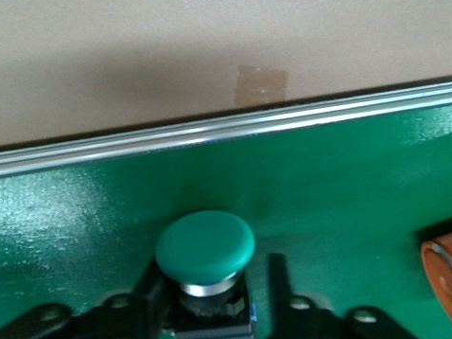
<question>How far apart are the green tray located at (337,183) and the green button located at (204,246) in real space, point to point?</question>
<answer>6.2 centimetres</answer>
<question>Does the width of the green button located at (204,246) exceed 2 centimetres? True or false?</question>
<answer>True</answer>
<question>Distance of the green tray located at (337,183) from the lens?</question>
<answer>15.8 centimetres</answer>
